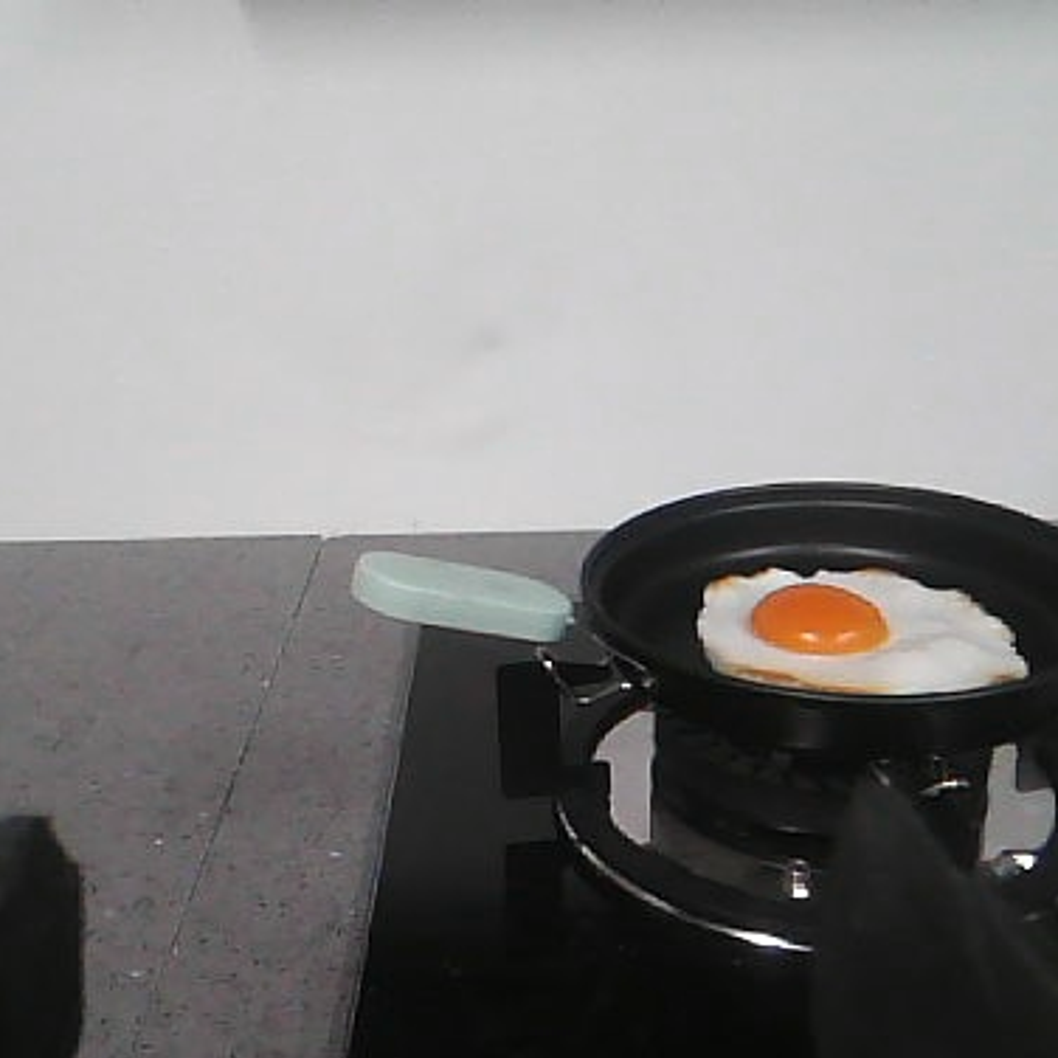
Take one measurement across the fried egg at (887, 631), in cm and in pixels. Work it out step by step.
True size: about 9.7 cm
Opposite edges: (699, 631), (1011, 631)
Apparent size = 1011 - 699 = 312 px
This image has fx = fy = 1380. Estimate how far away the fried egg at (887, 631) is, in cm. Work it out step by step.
Distance from the camera = focal length * true size / apparent size = 1380 * 9.7 / 312 = 42.9 cm
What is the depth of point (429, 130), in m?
0.648
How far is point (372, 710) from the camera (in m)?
0.562
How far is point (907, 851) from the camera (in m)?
0.108
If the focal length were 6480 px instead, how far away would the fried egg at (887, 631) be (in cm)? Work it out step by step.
Distance from the camera = focal length * true size / apparent size = 6480 * 9.7 / 312 = 201.5 cm
